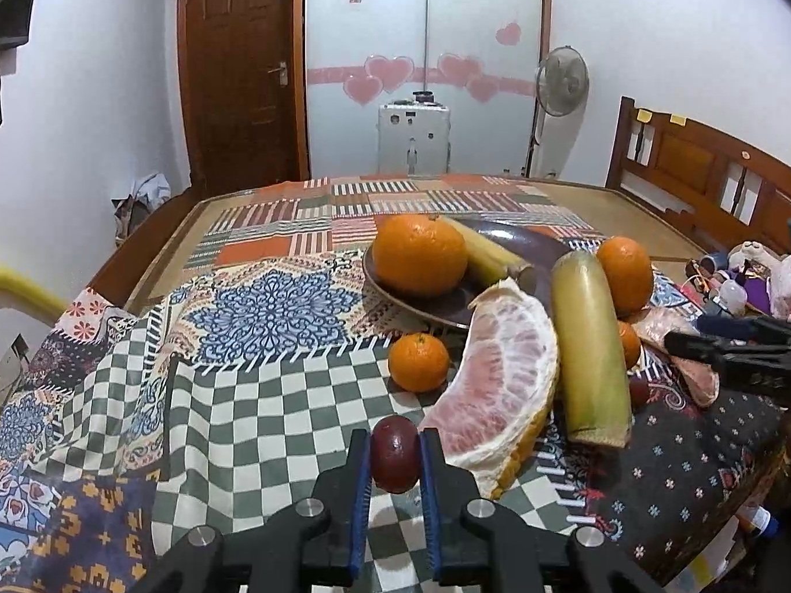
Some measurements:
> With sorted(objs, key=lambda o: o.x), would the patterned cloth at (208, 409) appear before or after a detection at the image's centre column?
Before
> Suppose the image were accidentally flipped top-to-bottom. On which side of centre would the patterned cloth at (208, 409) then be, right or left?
Left
